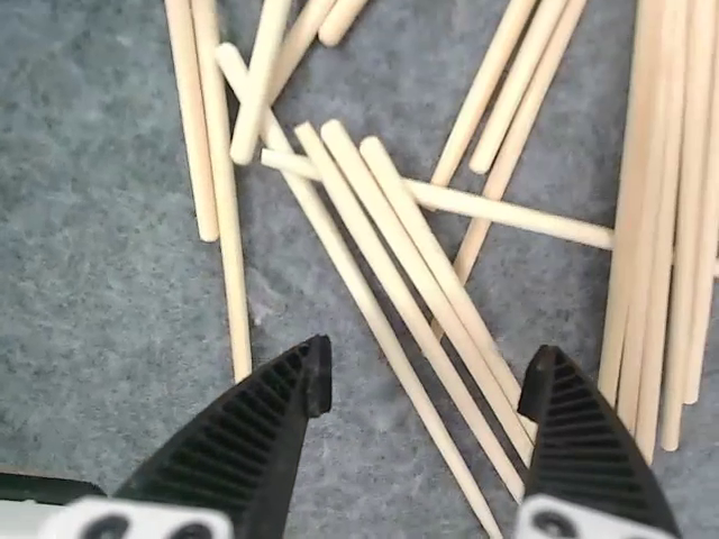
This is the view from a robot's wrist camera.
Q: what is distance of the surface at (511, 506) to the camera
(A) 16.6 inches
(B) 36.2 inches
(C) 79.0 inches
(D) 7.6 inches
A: (D)
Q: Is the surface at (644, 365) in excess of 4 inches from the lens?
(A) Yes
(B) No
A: (A)
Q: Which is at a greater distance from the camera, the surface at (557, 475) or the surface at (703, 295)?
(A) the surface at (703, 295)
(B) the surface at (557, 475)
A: (A)
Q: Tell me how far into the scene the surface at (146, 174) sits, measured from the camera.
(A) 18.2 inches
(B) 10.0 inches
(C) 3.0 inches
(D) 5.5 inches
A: (D)
